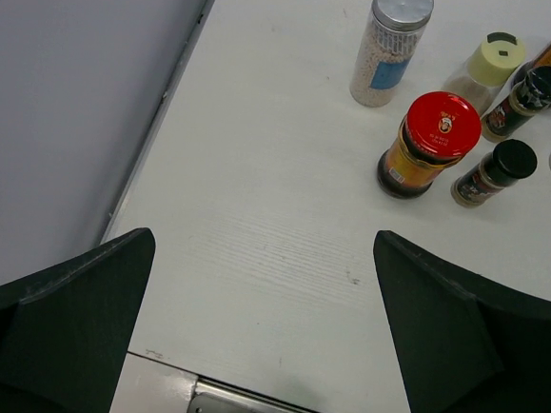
Measured from the camera, the tiny dark jar at column 511, row 163 is 34.3 centimetres away.
The true width of the tiny dark jar at column 511, row 163 is 3.6 centimetres.
Relative to the camera, the silver-lidded jar at column 403, row 2 sits at a depth of 34.6 centimetres.
